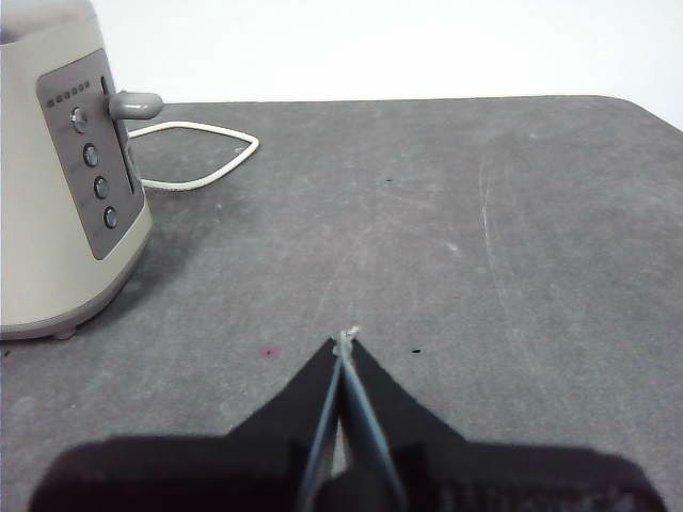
Measured at the fingertips, my distance to the toaster is 8 inches.
The dark grey button located at x=91, y=155 lies ahead of the gripper tips, along the gripper axis, by 7 inches.
Before approaching the dark grey button located at x=91, y=155, the arm must first move 6 inches left and 1 inch up.
